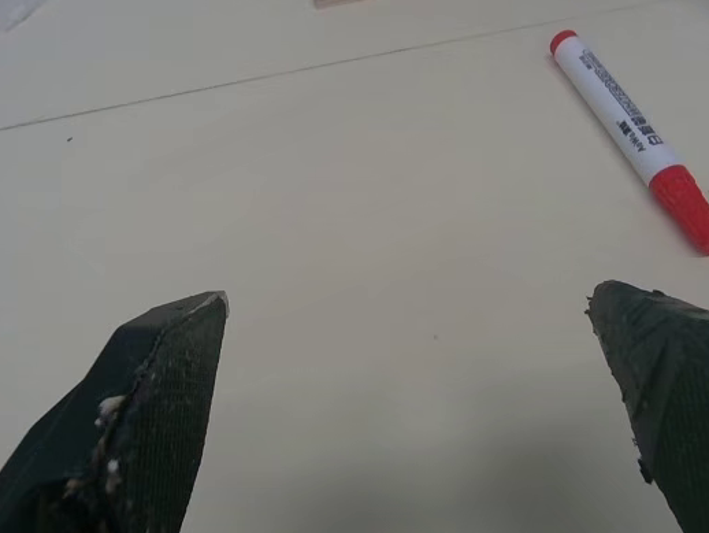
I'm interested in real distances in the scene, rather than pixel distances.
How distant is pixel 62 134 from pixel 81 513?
32.9 cm

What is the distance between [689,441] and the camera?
72 millimetres

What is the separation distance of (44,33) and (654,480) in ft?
1.668

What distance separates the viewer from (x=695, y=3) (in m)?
0.279

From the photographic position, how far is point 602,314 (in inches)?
3.77

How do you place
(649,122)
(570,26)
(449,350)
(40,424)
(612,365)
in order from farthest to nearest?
1. (570,26)
2. (649,122)
3. (449,350)
4. (612,365)
5. (40,424)

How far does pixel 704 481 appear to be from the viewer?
7.0 cm

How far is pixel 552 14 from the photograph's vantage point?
0.300m

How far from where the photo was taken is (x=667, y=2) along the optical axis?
28.5 centimetres

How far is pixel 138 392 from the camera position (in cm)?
6.6

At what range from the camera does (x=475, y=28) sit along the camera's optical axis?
30.6 centimetres

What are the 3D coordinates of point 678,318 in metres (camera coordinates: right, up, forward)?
(0.046, -0.007, 0.076)

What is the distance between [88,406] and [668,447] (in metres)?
0.078

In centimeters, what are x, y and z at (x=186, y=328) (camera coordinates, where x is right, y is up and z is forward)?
(-2.5, -0.9, 8.3)

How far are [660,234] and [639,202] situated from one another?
0.057 ft

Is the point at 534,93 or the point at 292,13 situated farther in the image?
the point at 292,13

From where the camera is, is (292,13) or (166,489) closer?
(166,489)

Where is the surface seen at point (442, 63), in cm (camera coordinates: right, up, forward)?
(4.8, 11.0, 29.1)

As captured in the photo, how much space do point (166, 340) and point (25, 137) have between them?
333 mm

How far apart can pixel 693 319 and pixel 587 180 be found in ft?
0.509

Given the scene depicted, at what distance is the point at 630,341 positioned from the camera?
0.087m

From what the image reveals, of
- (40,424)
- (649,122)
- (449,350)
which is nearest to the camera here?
(40,424)

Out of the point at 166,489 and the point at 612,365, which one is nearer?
the point at 166,489
